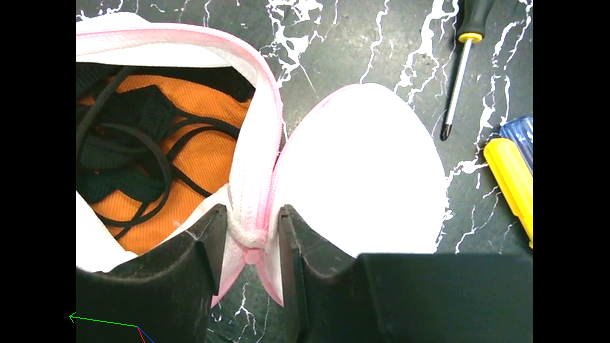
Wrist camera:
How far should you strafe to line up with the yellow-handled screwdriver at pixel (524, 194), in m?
0.187 m to the right
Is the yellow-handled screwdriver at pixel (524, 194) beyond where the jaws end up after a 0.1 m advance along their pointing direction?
No
